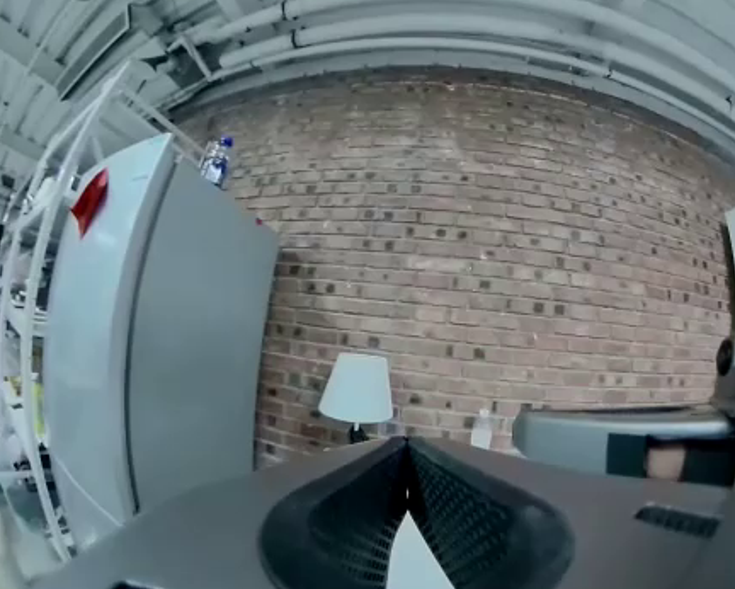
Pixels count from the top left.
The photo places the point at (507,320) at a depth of 780mm.
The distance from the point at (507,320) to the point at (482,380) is 219mm.
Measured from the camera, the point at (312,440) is 861mm away.
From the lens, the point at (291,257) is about 1012mm away.
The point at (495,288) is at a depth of 809mm.
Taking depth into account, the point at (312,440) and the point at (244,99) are 1861mm apart.
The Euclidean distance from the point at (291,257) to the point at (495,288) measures 772mm.
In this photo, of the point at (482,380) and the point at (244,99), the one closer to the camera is the point at (482,380).
